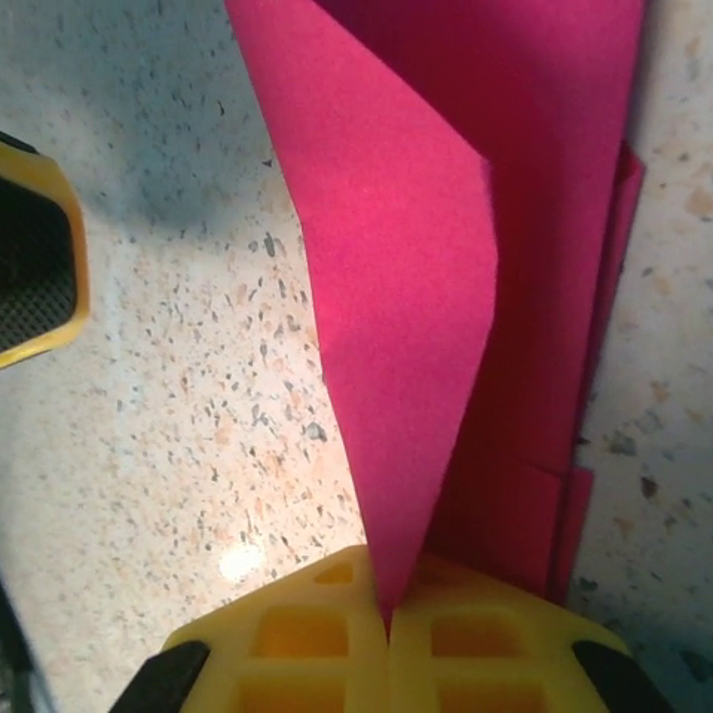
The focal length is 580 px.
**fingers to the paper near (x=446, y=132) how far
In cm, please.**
6.7 cm in a straight line.

